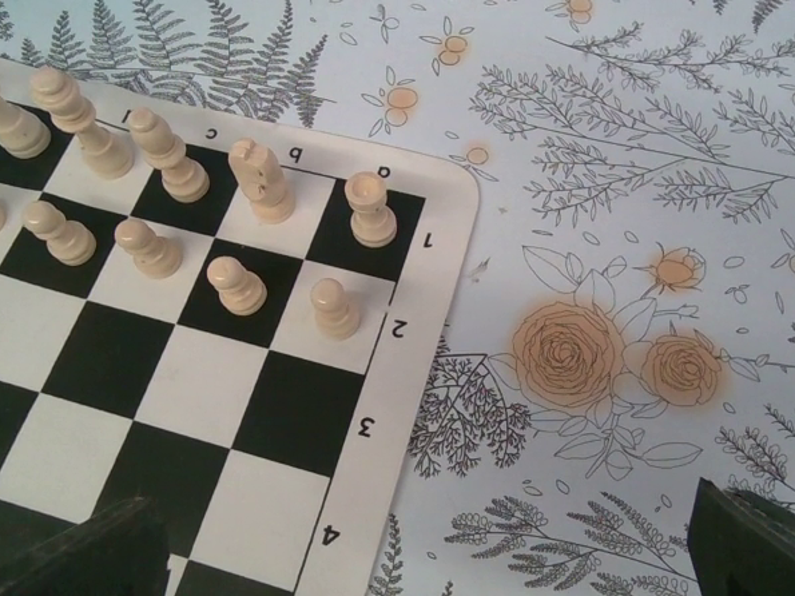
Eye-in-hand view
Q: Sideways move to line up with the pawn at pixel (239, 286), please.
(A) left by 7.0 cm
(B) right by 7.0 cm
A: (A) left by 7.0 cm
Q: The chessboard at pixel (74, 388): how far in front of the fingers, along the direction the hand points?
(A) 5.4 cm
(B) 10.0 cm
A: (B) 10.0 cm
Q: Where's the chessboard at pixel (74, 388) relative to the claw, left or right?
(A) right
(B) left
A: (B) left
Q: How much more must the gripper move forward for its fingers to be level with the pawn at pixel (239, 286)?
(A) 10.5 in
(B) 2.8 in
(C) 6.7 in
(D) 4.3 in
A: (D) 4.3 in
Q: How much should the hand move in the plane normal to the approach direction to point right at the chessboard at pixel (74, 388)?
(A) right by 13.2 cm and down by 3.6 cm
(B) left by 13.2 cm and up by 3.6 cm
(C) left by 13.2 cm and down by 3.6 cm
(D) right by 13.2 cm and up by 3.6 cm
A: (C) left by 13.2 cm and down by 3.6 cm
